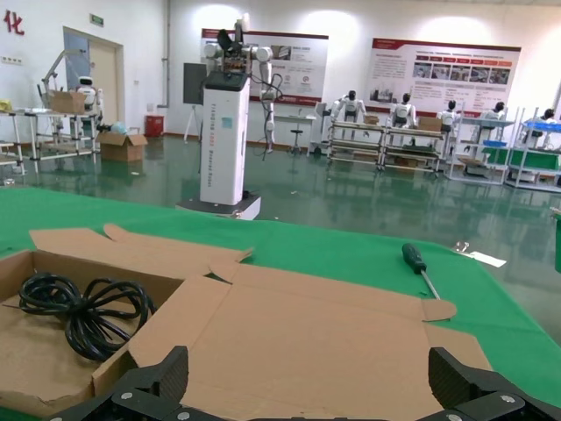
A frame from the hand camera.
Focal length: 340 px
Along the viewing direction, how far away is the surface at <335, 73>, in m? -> Roughly 6.347 meters.
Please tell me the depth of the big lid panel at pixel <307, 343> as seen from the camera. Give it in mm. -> Roughly 335 millimeters.
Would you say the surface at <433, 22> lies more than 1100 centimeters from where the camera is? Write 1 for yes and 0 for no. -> 0
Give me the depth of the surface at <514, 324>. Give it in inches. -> Roughly 19.0 inches.
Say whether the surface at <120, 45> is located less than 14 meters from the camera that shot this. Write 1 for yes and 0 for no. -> 1
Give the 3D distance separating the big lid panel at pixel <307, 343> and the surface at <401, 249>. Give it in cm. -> Roughly 45.1 centimeters.
